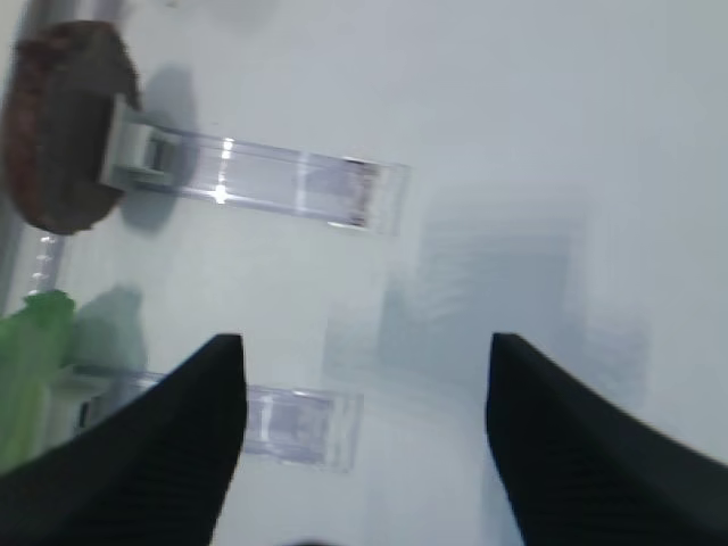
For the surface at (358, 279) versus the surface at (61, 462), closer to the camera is the surface at (61, 462).
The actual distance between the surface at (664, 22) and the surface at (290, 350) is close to 0.261 m.
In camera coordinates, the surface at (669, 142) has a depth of 0.294 m.
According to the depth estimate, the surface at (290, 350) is 0.290 m from the camera.
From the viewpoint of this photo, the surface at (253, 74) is 0.290 m away.
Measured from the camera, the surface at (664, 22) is 0.293 m away.
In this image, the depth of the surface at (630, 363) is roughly 0.296 m.
